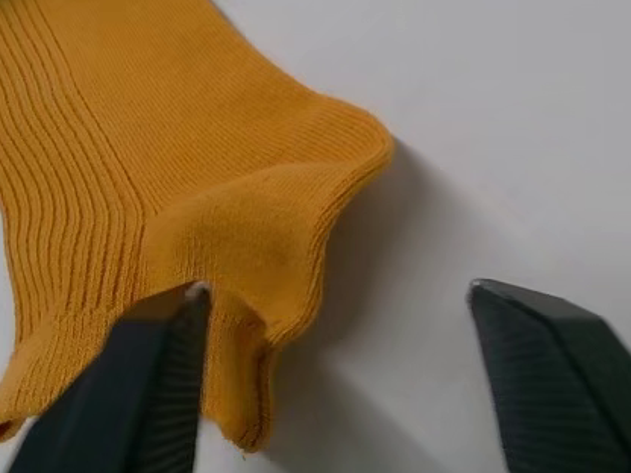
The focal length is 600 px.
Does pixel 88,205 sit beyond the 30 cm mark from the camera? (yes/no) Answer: no
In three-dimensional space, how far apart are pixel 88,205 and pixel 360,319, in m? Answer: Straight line: 0.077 m.
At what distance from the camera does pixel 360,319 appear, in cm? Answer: The camera is 10.7 cm from pixel 360,319.
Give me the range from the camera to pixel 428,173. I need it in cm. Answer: Estimated at 11.5 cm.
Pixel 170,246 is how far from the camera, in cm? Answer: About 12.1 cm.
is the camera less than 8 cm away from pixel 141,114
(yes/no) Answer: no
